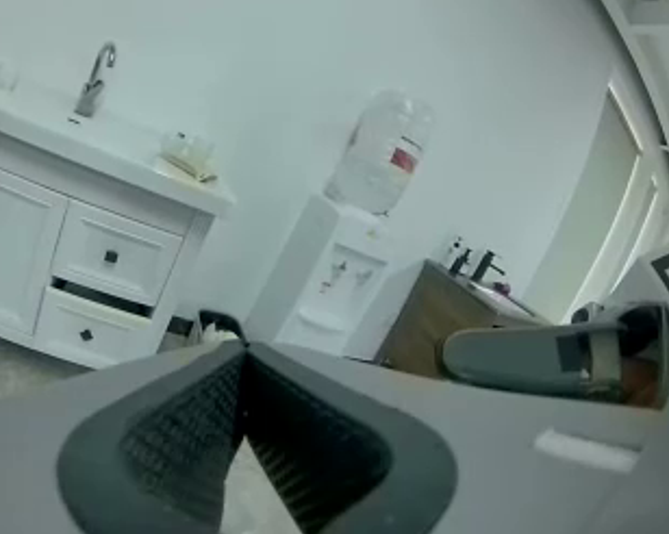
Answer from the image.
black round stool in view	No
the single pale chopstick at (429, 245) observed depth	Not found
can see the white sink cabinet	Yes
